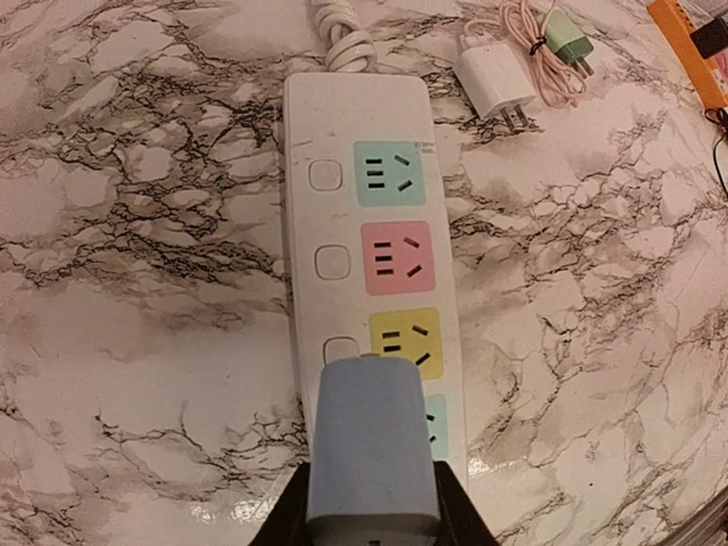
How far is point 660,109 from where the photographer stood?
0.29 metres

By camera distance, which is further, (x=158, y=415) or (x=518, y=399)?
(x=518, y=399)

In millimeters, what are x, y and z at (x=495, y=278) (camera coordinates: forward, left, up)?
(223, -75, 2)

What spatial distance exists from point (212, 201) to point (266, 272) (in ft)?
0.16

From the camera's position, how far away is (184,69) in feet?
0.64

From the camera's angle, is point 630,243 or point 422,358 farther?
point 630,243

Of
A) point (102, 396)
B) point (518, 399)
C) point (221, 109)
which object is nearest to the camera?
point (102, 396)

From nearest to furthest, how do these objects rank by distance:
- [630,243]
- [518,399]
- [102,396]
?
[102,396] < [518,399] < [630,243]

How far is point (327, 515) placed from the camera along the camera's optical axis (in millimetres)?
63

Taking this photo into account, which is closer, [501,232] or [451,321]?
[451,321]

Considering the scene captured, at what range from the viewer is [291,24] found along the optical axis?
21.2 centimetres

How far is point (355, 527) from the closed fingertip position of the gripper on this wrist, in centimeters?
3.1

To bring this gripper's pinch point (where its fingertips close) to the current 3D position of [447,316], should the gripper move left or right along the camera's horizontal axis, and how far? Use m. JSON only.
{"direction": "right", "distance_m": 0.036}

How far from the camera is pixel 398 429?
78 mm

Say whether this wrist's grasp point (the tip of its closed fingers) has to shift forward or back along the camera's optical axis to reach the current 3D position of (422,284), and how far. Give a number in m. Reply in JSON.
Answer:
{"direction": "forward", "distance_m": 0.088}

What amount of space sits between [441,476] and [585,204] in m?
0.24

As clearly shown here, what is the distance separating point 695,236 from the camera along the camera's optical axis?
279 mm

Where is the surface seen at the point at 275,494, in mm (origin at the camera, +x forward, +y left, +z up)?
(185, 52, -117)

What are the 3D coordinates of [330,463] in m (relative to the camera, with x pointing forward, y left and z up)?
(0.072, 0.008, -0.037)

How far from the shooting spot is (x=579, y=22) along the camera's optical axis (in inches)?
10.77

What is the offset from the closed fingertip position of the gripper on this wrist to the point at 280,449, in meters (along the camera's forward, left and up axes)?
(0.095, 0.049, -0.037)

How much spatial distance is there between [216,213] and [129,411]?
119 mm

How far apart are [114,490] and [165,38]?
281mm

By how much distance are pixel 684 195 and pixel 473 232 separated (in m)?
0.25

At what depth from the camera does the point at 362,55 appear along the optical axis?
188 mm

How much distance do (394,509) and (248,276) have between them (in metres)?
0.15

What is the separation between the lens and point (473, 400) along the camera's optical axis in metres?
0.21
